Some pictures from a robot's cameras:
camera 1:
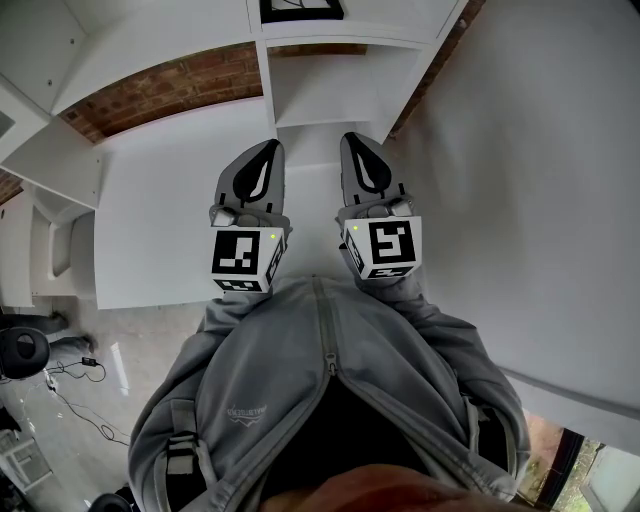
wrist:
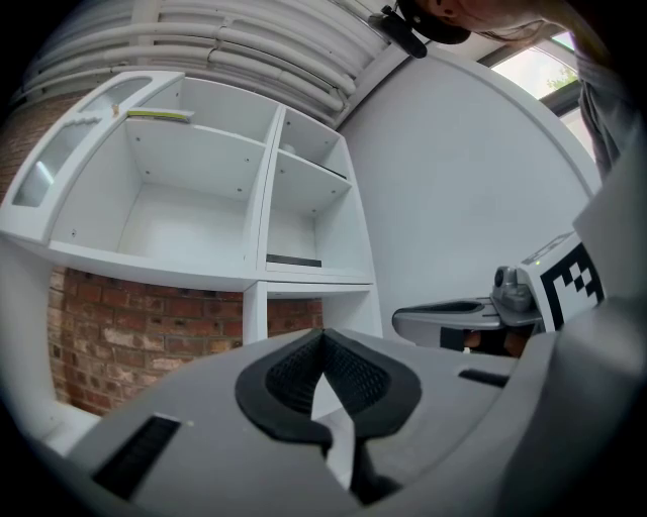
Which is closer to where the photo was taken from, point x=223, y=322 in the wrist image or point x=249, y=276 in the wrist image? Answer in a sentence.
Point x=249, y=276 in the wrist image is the nearer one.

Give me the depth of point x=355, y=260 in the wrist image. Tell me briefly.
16.8 inches, roughly.

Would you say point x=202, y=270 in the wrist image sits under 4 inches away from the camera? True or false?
false

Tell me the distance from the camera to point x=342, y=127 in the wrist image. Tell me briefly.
Approximately 47.3 inches.

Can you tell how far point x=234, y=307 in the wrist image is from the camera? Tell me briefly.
About 17.3 inches from the camera.

